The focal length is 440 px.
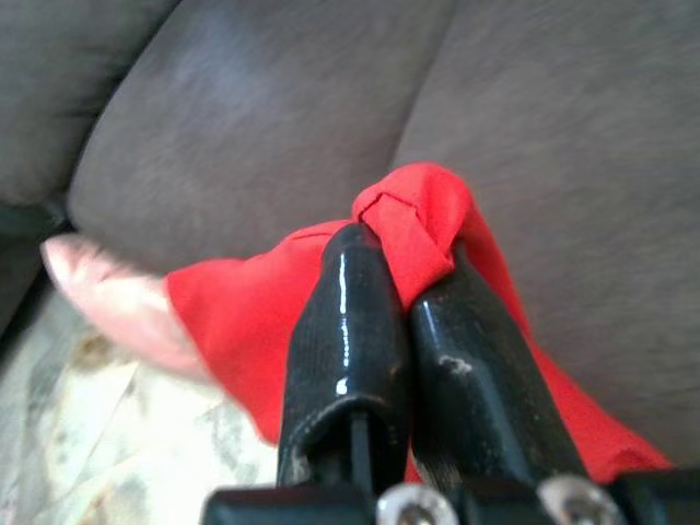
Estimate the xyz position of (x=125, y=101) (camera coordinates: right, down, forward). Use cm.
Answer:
(-30.0, -20.6, 58.8)

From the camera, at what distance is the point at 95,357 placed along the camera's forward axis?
3.473ft

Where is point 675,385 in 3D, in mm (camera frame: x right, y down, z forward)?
(174, 70, 232)

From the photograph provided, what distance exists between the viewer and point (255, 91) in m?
0.44

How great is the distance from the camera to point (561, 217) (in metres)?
0.27

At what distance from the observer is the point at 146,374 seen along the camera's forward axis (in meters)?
0.98

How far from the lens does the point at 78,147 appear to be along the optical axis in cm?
60.8

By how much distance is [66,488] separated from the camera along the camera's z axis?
36.54 inches

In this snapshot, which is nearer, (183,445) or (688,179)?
(688,179)

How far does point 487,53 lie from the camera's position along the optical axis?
33.5 cm

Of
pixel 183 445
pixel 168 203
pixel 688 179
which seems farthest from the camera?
pixel 183 445

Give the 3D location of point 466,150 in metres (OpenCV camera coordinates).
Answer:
(0.086, -0.076, 0.320)

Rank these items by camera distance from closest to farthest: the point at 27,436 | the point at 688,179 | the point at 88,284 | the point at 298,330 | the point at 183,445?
the point at 298,330, the point at 688,179, the point at 88,284, the point at 183,445, the point at 27,436

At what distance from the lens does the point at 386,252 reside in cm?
6.8

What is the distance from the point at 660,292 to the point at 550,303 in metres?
0.06

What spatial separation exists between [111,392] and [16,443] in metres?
0.29

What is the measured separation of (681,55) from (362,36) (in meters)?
0.25

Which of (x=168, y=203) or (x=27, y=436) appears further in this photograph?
(x=27, y=436)

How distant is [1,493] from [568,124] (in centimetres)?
133.4

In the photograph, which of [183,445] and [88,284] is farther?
[183,445]

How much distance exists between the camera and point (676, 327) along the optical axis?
0.753 ft

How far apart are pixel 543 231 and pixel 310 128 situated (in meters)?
0.22

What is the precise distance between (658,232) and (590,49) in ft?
0.43
